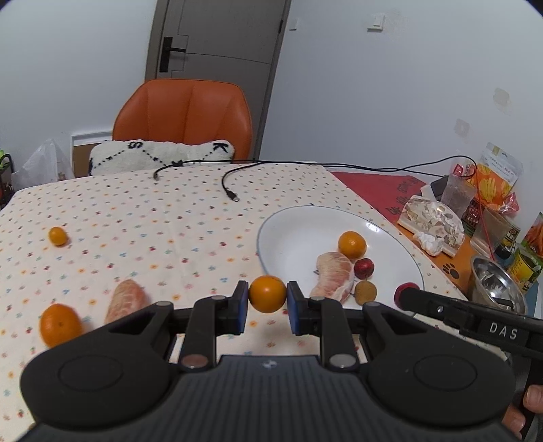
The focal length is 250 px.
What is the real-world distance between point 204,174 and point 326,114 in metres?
0.99

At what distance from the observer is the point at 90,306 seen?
0.19 meters

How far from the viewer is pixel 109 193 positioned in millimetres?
354

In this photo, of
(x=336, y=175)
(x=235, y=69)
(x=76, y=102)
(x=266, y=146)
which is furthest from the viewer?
(x=266, y=146)

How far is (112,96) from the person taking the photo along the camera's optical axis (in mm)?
1177

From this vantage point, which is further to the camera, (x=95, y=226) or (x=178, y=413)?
(x=95, y=226)

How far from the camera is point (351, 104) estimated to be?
1.06 meters

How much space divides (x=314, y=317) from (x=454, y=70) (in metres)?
1.00

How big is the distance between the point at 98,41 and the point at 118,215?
145.5cm

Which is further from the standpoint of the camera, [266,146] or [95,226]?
[266,146]

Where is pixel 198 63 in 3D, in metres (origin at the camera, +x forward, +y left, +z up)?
(1.311, 0.450, 1.031)

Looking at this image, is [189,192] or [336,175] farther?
[336,175]

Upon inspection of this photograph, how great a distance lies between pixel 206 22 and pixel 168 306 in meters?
1.71

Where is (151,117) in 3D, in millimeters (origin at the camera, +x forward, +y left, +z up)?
(731, 397, 371)

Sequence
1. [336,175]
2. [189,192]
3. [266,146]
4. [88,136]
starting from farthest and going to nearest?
[266,146], [88,136], [336,175], [189,192]

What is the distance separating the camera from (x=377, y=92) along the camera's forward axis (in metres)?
0.92

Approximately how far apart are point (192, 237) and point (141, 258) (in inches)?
2.88

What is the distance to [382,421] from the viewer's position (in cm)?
3.6

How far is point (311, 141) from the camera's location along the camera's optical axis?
1363 millimetres

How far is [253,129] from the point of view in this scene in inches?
69.97

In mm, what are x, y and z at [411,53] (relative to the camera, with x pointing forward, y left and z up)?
(712, -568, 695)

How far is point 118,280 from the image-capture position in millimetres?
227

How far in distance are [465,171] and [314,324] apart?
858 mm
